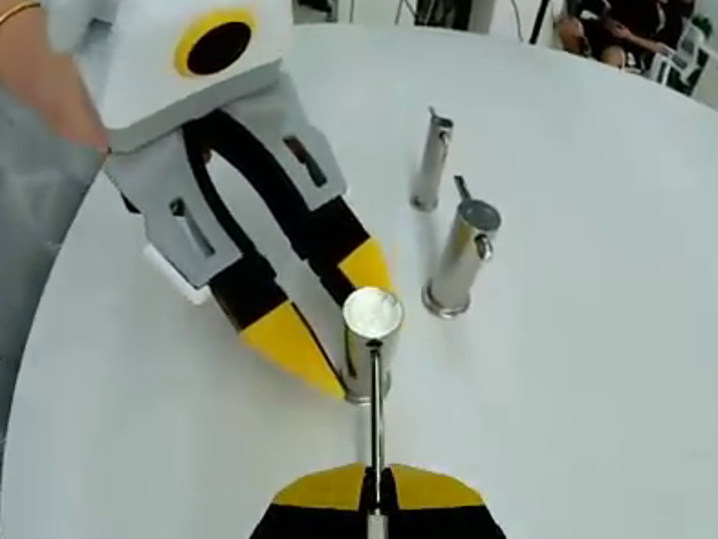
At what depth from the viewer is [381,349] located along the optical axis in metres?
0.125

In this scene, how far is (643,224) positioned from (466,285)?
21.0 cm

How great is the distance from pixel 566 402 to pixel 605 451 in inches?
1.41

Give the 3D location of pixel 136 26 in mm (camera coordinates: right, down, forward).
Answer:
(-59, -66, 76)

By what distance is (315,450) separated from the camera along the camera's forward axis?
0.155 m

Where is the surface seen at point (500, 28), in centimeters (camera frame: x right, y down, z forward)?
(75.9, -131.5, 171.2)

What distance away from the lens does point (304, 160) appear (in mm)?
159

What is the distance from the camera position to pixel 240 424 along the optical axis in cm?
16.0

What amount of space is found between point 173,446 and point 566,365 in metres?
0.203

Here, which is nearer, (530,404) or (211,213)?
(211,213)

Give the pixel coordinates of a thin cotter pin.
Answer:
(376, 407)

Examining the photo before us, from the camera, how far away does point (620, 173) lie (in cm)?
30.4

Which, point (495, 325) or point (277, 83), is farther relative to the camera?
point (495, 325)

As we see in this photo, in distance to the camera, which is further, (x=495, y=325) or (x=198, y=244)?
(x=495, y=325)

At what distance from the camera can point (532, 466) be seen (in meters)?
0.152

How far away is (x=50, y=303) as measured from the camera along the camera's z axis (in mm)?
190

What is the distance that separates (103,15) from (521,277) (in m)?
0.238

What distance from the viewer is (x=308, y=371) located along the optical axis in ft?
0.466
